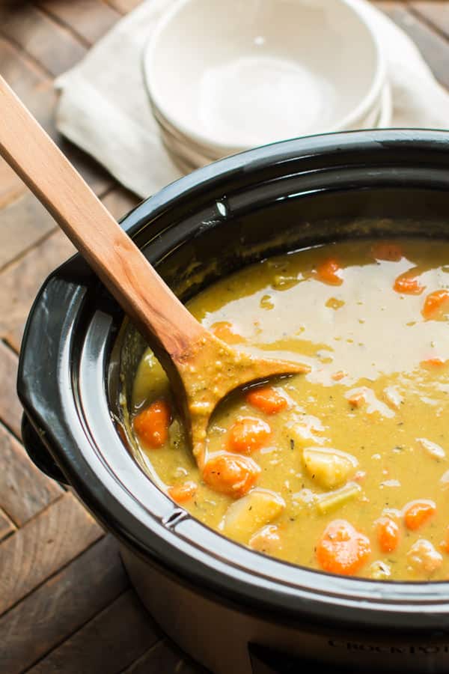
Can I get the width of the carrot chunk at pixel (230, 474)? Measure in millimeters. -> 26
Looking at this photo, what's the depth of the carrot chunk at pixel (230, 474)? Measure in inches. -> 27
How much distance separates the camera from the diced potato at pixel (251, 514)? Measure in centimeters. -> 68
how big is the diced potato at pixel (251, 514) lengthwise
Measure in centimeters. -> 3
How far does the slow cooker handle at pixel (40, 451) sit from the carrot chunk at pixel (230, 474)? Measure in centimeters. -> 9
